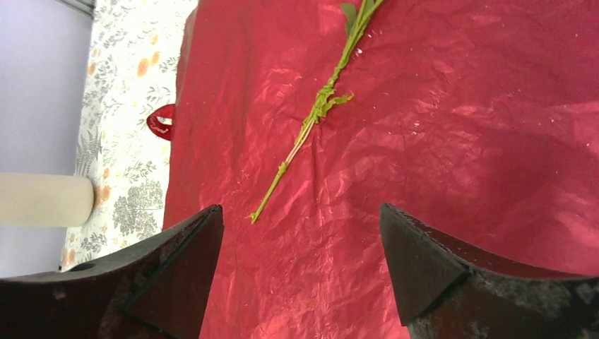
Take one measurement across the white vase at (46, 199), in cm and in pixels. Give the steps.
Physical size: about 9.2 cm
Edge pixels: (46, 226), (47, 175)
Apparent size = sqrt((47 - 46)^2 + (226 - 175)^2) = 51 px
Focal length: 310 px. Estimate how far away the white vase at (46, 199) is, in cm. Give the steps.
Distance from the camera = focal length * physical size / apparent size = 310 * 9.2 / 51 = 55.9 cm
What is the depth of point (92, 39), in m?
0.70
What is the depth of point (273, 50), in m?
0.35
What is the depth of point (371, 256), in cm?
27.0
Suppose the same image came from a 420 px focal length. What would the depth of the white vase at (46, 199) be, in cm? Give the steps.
Distance from the camera = focal length * physical size / apparent size = 420 * 9.2 / 51 = 75.8 cm
